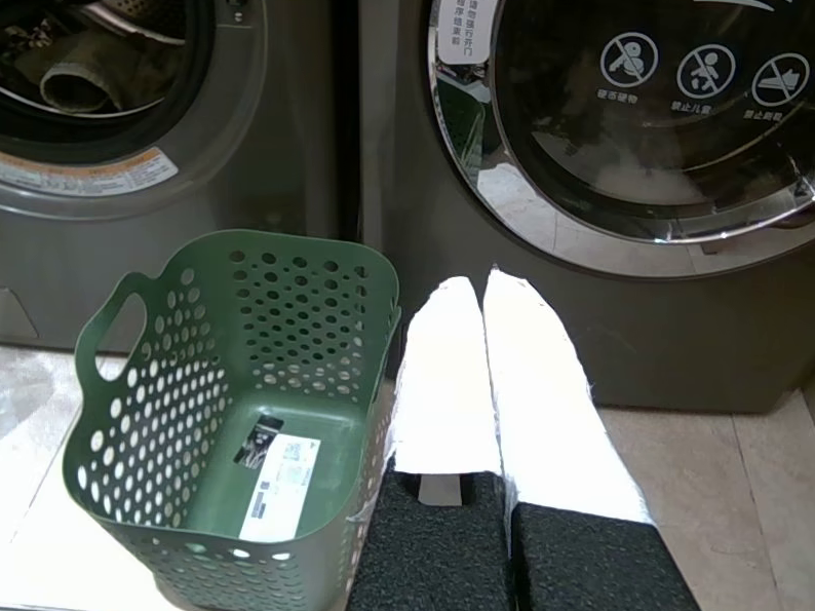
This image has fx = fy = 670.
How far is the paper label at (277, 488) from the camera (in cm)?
94.1
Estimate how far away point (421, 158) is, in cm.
74.5
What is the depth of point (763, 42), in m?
0.61
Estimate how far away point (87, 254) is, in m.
0.87
